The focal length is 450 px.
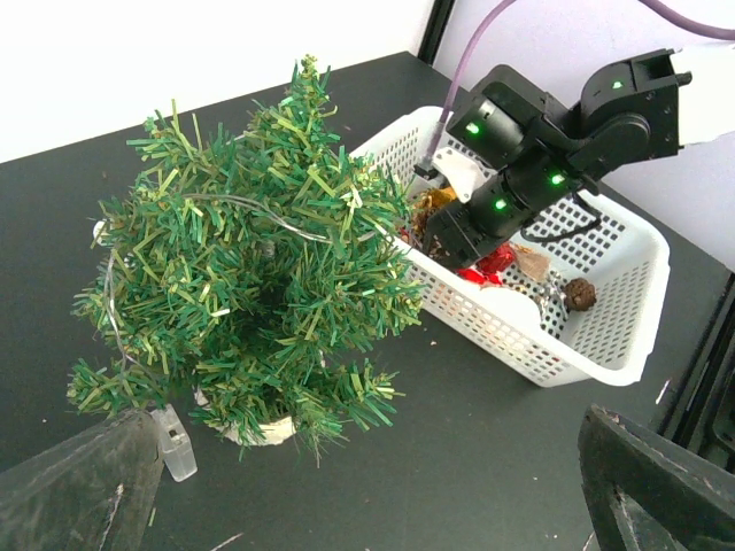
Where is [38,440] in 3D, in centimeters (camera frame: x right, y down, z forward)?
(-26.0, 12.8, 35.1)

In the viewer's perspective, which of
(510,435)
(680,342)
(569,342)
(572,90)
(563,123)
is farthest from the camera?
(572,90)

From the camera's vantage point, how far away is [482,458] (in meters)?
0.424

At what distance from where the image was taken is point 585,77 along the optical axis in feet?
2.513

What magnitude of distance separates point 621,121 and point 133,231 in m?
0.322

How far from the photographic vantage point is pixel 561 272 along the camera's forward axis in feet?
1.958

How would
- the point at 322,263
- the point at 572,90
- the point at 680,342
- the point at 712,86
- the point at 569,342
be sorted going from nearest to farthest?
the point at 322,263 → the point at 712,86 → the point at 569,342 → the point at 680,342 → the point at 572,90

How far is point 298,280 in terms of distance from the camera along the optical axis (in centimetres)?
20.9

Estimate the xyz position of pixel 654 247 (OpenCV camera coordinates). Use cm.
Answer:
(32.3, -3.5, 50.7)

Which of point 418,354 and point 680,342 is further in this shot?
point 680,342

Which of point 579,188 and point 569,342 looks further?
point 569,342

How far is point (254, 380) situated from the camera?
0.705ft

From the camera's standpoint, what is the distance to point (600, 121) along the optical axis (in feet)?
1.093

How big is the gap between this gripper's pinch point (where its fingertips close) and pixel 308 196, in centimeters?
13.2

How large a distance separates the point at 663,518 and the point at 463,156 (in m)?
0.433

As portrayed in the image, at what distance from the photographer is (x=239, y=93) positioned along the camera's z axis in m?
0.686

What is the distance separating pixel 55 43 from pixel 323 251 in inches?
18.18

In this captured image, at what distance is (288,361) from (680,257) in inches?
27.77

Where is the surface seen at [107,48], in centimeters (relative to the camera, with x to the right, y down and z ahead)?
(-29.7, -26.1, 50.7)

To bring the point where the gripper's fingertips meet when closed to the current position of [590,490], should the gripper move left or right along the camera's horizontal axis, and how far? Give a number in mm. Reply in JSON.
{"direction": "right", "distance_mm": 44}

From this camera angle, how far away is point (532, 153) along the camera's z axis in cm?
38.0

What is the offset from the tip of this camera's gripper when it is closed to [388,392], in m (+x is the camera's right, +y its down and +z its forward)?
(0.011, 0.035, 0.176)

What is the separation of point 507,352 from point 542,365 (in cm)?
4.0

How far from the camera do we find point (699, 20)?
2.063ft

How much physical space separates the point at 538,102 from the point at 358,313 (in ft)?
0.826

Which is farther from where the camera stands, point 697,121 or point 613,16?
point 613,16

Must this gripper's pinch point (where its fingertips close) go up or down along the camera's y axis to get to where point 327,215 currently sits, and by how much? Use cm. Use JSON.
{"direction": "up", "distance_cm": 6.1}
